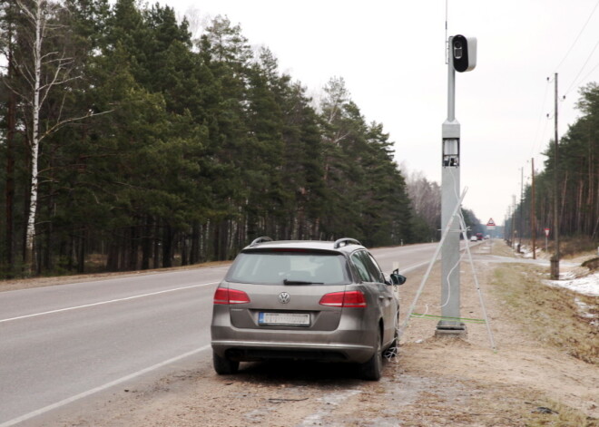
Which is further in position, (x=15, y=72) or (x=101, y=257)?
(x=101, y=257)

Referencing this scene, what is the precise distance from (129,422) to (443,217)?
23.7 ft

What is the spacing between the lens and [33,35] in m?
30.0

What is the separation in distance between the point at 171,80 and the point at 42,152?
12.3 metres

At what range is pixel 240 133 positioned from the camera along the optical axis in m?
53.7

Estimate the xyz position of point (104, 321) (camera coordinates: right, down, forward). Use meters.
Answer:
(-3.71, 2.06, 12.93)

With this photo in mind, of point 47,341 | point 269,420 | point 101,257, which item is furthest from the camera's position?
point 101,257

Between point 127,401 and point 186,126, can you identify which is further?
point 186,126

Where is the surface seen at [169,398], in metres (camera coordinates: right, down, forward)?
(-1.36, 1.93, 7.07)

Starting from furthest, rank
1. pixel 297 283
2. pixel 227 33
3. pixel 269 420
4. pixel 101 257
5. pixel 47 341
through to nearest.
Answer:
pixel 101 257, pixel 227 33, pixel 47 341, pixel 297 283, pixel 269 420

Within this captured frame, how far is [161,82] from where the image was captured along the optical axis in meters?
45.6

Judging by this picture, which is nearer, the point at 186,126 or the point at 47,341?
the point at 47,341

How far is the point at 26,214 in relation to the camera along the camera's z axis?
3566 cm

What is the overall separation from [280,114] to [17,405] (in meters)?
54.7

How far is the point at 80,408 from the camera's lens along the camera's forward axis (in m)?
6.66

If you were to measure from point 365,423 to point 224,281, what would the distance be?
2617mm

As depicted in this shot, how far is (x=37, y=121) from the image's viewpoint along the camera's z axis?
29906 millimetres

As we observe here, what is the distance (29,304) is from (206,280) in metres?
8.74

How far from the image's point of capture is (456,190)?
11711 millimetres

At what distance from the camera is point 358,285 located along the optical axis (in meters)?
7.66

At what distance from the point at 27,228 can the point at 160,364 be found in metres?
23.6

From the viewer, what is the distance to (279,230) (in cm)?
7769

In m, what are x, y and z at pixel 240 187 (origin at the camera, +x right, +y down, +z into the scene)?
(-4.27, -1.92, 49.53)
